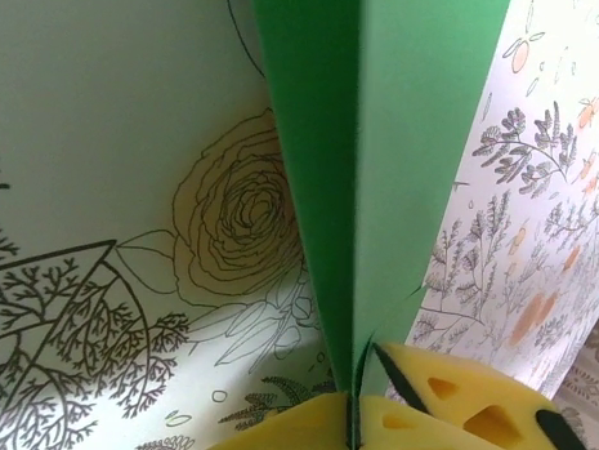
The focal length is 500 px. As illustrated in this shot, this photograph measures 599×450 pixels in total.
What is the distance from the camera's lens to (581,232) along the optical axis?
0.307 m

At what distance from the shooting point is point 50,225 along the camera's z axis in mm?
72

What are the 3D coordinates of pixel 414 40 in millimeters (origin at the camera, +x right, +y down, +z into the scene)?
(20, -33, 88)

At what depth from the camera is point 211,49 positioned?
7.7 centimetres

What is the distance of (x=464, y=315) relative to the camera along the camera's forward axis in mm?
213

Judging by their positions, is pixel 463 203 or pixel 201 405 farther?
pixel 463 203

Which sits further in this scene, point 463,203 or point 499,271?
point 499,271

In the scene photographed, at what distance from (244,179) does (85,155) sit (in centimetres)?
2.9

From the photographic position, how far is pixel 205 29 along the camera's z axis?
75mm

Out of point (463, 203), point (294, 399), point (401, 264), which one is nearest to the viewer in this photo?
point (401, 264)

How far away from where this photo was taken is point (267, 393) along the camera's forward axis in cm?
13.0

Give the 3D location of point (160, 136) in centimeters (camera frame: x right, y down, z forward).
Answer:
(-2.1, -1.3, 7.7)

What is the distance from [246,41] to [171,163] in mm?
22

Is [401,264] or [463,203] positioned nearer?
[401,264]

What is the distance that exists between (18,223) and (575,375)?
72.2 centimetres

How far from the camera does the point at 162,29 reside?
0.232ft

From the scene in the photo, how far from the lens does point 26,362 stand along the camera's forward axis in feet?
0.259

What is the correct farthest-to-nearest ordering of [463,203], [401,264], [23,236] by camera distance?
[463,203] > [401,264] > [23,236]

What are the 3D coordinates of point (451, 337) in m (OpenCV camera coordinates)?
(0.067, 0.049, 0.214)

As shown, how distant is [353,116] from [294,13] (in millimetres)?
18

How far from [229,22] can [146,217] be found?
0.033m

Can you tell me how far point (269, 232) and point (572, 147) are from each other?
0.177 meters

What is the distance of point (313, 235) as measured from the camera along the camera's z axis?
0.088 metres
